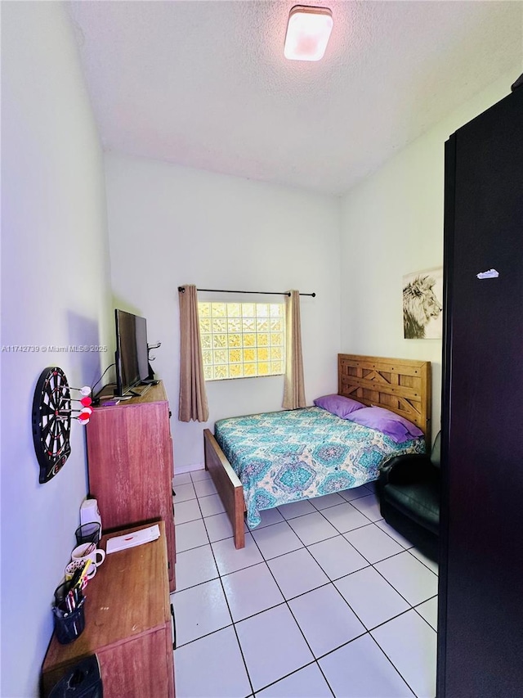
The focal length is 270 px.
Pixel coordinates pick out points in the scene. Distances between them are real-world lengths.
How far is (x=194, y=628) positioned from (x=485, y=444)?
5.51 feet

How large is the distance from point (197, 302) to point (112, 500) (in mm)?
2058

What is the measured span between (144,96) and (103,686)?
129 inches

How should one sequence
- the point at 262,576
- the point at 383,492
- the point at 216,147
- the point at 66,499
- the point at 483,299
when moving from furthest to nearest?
the point at 216,147
the point at 383,492
the point at 262,576
the point at 66,499
the point at 483,299

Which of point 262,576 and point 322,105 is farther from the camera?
point 322,105

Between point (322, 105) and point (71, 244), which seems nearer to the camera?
point (71, 244)

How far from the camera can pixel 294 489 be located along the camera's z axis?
215 centimetres

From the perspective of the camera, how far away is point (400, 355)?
9.59 feet

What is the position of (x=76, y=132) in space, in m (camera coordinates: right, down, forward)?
(-1.07, -1.25, 1.56)

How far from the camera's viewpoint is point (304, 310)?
363cm

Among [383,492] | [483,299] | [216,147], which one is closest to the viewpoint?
[483,299]

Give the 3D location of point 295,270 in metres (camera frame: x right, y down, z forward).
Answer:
(0.45, -1.03, 3.56)

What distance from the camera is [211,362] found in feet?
10.7

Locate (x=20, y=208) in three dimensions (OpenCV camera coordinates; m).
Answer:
(-0.70, -0.41, 0.79)

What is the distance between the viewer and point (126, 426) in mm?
1457

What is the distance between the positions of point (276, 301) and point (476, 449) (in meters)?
2.85

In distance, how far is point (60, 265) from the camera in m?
1.16

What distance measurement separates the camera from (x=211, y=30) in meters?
1.62

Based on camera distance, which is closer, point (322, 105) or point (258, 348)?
point (322, 105)

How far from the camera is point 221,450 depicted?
2691 millimetres

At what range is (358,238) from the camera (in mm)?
3469

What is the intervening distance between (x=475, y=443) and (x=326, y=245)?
3.36 meters

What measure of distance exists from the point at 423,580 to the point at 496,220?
80.6 inches
